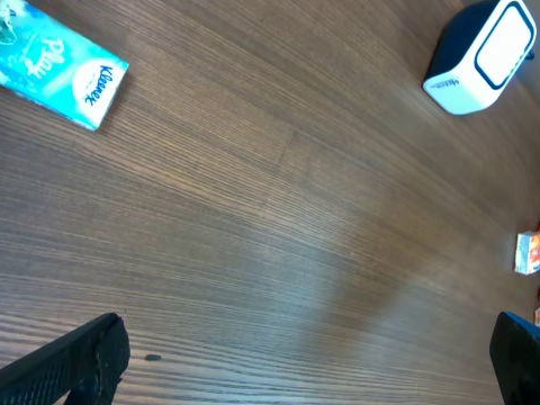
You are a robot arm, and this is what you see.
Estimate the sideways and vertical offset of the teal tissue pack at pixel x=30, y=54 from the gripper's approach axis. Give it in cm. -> 16.9 centimeters to the left, then 5.7 centimeters up
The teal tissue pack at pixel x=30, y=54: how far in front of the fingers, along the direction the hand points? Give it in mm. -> 166 millimeters
